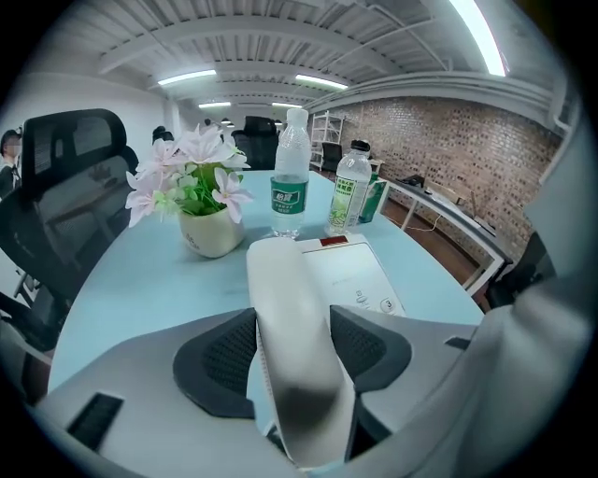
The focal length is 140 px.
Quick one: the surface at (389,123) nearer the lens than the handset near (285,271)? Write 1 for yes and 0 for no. 0
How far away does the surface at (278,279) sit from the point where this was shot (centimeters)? Approximately 11.7 cm.
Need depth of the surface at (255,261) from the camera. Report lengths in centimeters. Approximately 13.1 cm.
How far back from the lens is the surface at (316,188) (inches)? Approximately 22.4 in.
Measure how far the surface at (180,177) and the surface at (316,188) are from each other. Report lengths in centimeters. Approximately 51.1 cm.
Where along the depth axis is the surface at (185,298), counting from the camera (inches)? Approximately 6.4 in.
